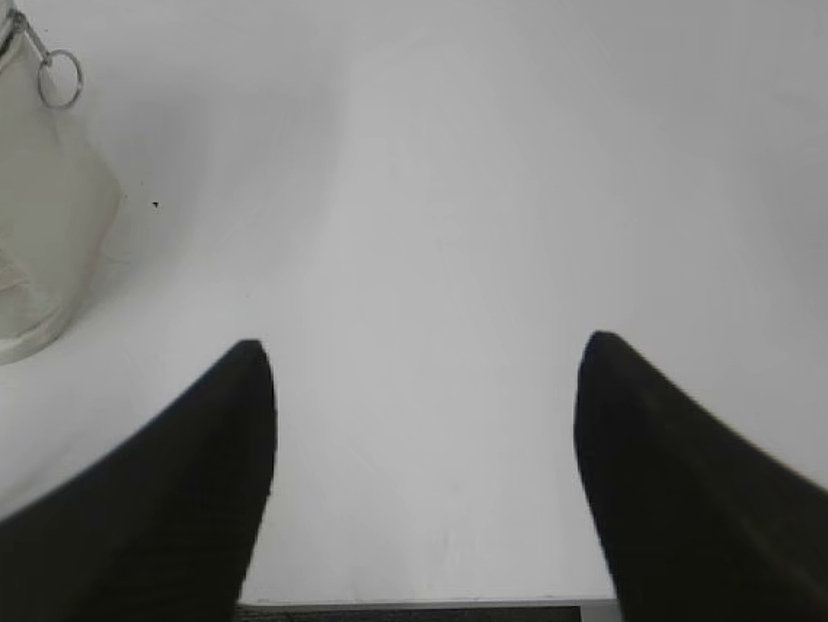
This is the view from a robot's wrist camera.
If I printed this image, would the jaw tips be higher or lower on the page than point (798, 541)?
higher
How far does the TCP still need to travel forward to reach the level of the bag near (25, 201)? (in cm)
22.3
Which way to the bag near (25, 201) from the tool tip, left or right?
left
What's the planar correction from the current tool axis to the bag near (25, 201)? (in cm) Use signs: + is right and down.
-18.6, 4.8
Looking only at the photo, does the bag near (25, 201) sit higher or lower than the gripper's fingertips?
higher
